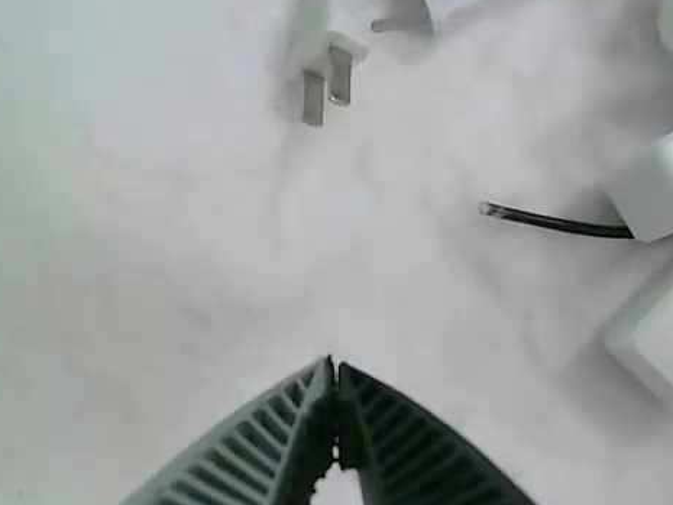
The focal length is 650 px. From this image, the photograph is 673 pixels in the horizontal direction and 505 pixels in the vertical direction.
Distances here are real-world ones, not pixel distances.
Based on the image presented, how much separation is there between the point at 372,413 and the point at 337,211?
0.075m

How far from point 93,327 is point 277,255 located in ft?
0.178

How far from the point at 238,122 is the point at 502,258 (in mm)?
81

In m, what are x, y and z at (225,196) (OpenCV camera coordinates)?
(-0.030, -0.015, 0.181)

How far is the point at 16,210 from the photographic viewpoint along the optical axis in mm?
188

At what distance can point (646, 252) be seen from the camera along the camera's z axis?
16.6 centimetres

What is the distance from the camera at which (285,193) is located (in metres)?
0.179

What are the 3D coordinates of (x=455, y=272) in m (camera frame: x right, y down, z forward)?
(0.032, 0.005, 0.172)

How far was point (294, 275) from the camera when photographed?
0.178 m

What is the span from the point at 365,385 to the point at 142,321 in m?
0.085

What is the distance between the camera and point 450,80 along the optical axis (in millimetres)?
175

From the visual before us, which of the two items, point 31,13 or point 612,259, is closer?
point 612,259

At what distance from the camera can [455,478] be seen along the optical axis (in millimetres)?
97

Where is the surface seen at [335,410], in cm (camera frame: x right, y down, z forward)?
(0.0, 2.9, 12.1)

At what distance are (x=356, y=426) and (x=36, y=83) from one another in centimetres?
13.9

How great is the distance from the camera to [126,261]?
0.183m

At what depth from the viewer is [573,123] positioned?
6.68 inches

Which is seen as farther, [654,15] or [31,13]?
[31,13]

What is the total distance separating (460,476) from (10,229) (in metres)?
0.147

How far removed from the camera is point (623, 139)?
0.168 meters
